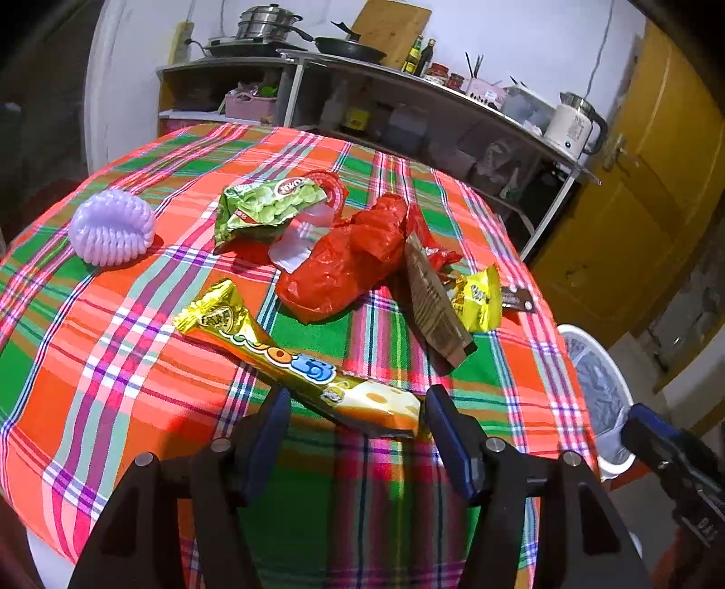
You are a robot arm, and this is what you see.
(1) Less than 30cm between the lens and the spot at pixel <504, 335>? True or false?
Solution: True.
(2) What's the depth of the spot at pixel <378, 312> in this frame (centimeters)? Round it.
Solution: 18cm.
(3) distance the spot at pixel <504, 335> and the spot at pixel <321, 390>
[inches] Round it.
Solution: 6in.
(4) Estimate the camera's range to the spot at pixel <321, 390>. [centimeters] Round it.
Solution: 11cm.
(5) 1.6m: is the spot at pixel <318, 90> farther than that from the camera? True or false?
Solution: False.
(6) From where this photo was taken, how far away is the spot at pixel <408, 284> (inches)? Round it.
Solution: 8in.
